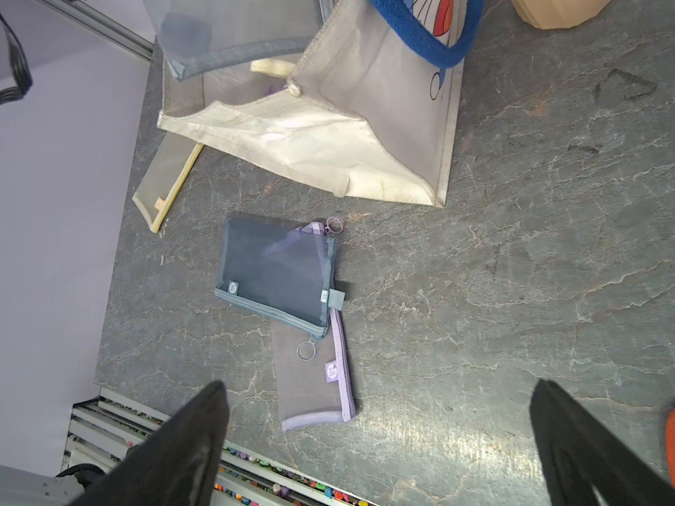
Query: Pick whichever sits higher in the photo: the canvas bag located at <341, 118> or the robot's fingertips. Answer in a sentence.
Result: The canvas bag located at <341, 118> is higher in the photo.
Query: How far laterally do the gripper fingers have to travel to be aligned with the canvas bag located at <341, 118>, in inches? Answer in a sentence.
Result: The lateral move that lines the hand up with the canvas bag located at <341, 118> is 1.1 in to the left.
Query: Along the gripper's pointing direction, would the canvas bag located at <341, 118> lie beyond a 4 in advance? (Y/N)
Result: Y
